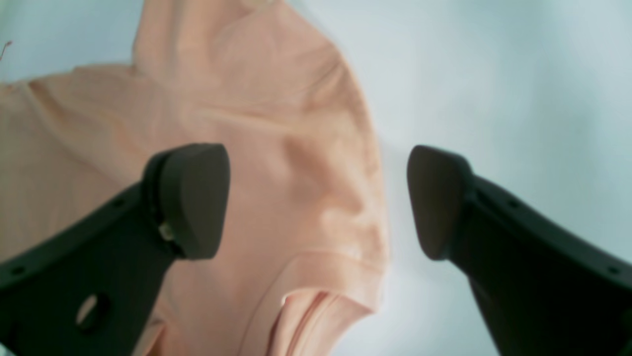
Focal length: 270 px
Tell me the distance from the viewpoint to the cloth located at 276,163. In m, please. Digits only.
0.199
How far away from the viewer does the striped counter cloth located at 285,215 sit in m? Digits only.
no striped counter cloth in this image
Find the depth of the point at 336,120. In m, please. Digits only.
0.188
